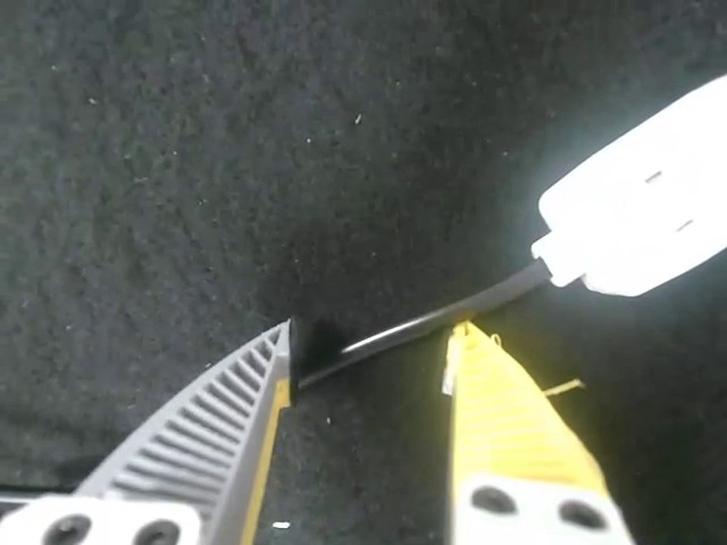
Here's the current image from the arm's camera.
[INFO] the white socket near (642, 216) distance from lens (meters): 0.11
[INFO] farther object (the surface at (703, 182) | the surface at (165, 493)): surface at (703, 182)
[INFO] camera-to-surface at (467, 320) distance (meters): 0.12
[INFO] the surface at (406, 267) range from camera (meters): 0.12
[INFO] the surface at (272, 466) z-depth (meters): 0.13
[INFO] the surface at (347, 123) depth estimate (meters): 0.13
